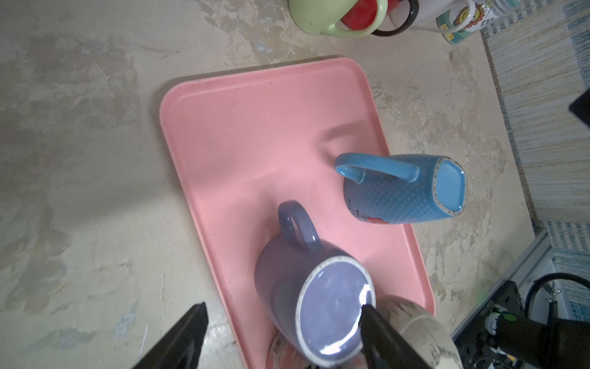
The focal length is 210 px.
| the pink tray seen at (255, 128) horizontal offset from tool tip | Left 2.8 cm |
| required vertical TCP shift to the pink tray seen at (255, 128), wrist frame | Up 3.0 cm |
| remaining stroke from the jaw tips to the pink tray seen at (255, 128) | 17.3 cm |
